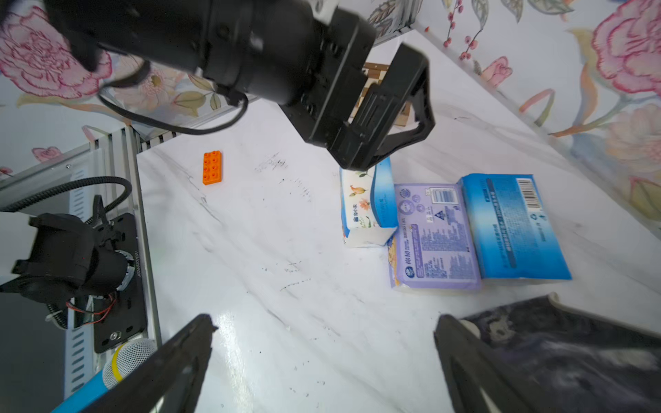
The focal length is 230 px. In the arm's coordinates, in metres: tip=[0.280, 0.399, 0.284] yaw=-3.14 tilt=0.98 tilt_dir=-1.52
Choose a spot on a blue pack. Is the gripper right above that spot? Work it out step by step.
Blue pack: at (517, 247)
Where the gripper would land: (336, 335)
Offset right in the picture ≈ 0.222 m
Offset up in the picture ≈ 0.088 m
Picture right, in the arm's axes = (cos(yaw), sin(yaw)) = (cos(-3.14), sin(-3.14)) = (-1.000, -0.002)
Picture up, in the arm's axes = (-sin(yaw), cos(yaw)) = (0.002, -1.000)
Move = offset right × picture right + offset up × picture up = 0.222 × (-1.000, -0.002) + 0.088 × (0.002, -1.000) = (-0.222, -0.088) m
Target = tip + move = (0.280, 0.399) + (-0.222, -0.088) = (0.058, 0.311) m
Distance to move = √((-0.222)² + (-0.088)²) = 0.239 m
Lined up (within 0.02 m)? 0.239 ≥ 0.02, so no
